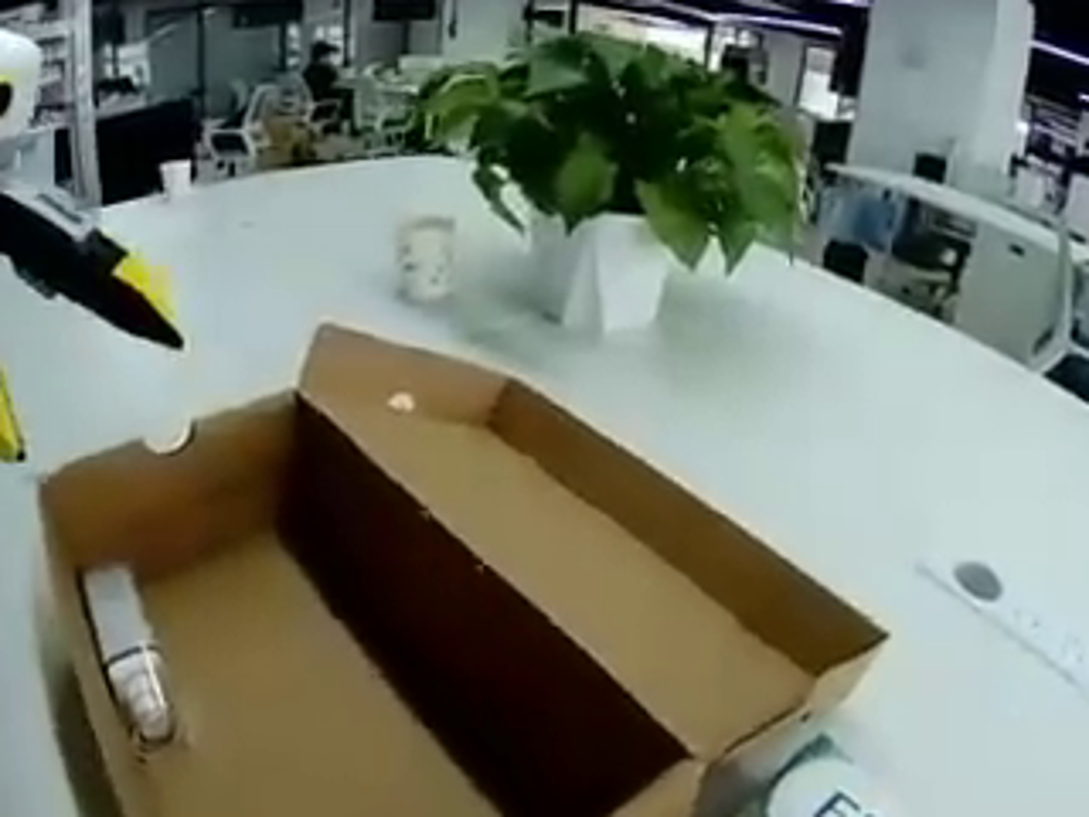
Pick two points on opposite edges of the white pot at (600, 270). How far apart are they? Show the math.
Physical span ≈ 13.2 cm
Opposite edges: (535, 274), (665, 274)
Span in the image = 665 - 535 = 130 px
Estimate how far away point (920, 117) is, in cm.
393.1
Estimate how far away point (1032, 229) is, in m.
2.353
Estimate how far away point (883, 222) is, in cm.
344.1
